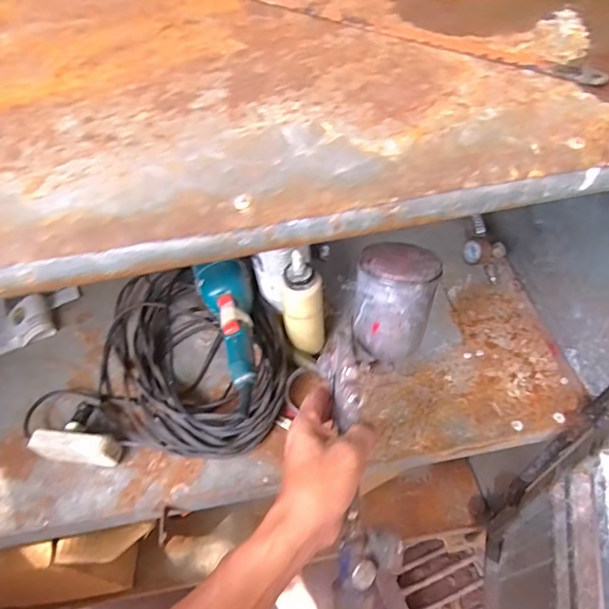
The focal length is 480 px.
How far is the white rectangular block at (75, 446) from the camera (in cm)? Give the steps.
Endpoints: (28, 441), (122, 453)
Actual size ~ 12.2 cm
Apparent size = sqrt((122 - 28)**2 + (453 - 441)**2) = 95 px
Distance from the camera = focal length * actual size / apparent size = 480 * 12.2 / 95 = 61.6 cm
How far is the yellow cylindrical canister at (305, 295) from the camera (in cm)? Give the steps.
Endpoints: (299, 248), (303, 352)
Actual size ~ 13.6 cm
Apparent size = sqrt((303 - 299)**2 + (352 - 248)**2) = 104 px
Distance from the camera = focal length * actual size / apparent size = 480 * 13.6 / 104 = 62.8 cm
